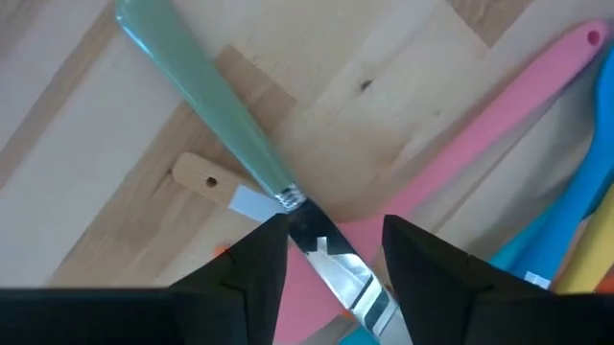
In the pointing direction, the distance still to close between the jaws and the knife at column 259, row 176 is 23 millimeters.
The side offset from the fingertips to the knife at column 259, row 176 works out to 31 millimeters to the left.
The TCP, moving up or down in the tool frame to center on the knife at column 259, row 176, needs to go 11 millimeters up.
